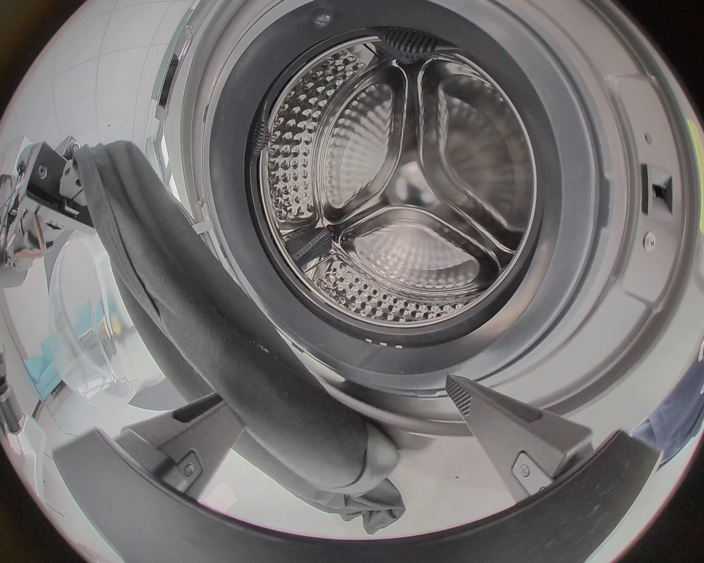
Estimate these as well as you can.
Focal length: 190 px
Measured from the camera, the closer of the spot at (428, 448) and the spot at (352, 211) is the spot at (428, 448).
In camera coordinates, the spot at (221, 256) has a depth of 23.8 cm.
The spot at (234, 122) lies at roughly 13.8 cm from the camera.
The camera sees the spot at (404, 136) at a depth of 29.2 cm.
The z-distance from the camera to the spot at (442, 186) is 29.6 cm.
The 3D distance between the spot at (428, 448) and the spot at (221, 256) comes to 38.0 cm.
